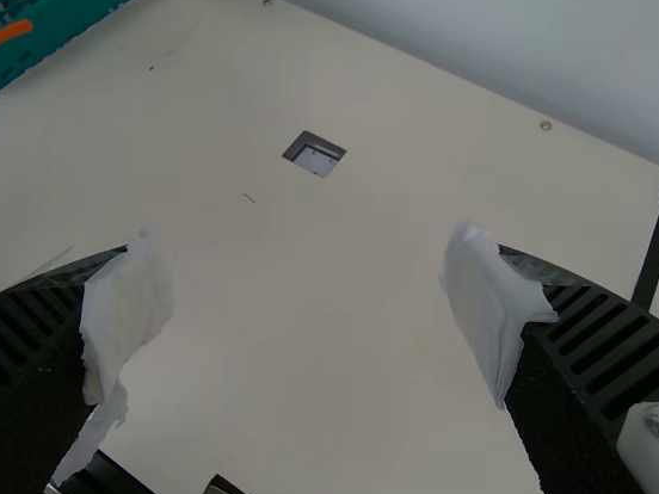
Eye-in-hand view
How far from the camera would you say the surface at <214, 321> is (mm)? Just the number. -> 459
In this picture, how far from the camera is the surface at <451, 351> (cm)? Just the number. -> 45.2
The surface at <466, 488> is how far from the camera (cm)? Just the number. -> 39.4
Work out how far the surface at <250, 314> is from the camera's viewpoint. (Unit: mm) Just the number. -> 465
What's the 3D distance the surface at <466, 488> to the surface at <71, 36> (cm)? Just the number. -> 72.9
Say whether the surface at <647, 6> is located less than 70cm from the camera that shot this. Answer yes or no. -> yes
